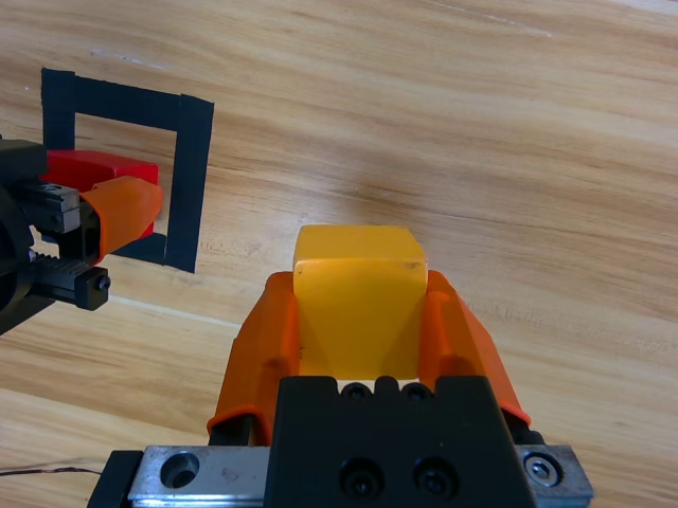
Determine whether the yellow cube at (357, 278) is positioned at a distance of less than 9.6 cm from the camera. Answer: nope
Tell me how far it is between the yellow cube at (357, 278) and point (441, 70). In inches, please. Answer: 5.8 in
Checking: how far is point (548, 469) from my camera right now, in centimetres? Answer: 7.9 cm
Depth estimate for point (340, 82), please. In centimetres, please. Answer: 22.2 cm
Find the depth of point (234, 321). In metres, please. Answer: 0.266 m
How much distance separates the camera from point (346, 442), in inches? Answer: 2.8 in
